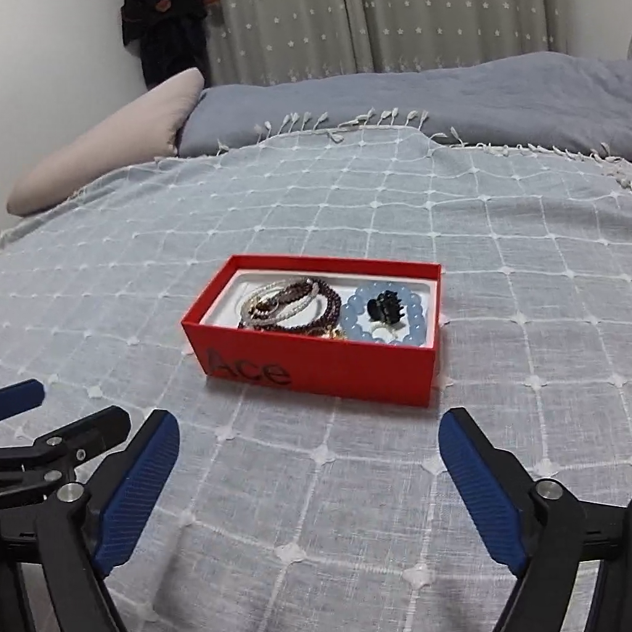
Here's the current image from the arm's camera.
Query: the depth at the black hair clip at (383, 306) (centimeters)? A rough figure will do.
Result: about 26 centimeters
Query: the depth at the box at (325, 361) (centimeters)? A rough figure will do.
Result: about 24 centimeters
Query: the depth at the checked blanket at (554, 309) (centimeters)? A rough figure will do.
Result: about 29 centimeters
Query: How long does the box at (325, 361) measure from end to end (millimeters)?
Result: about 183 millimeters
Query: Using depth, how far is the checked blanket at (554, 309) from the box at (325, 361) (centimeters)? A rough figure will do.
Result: about 21 centimeters
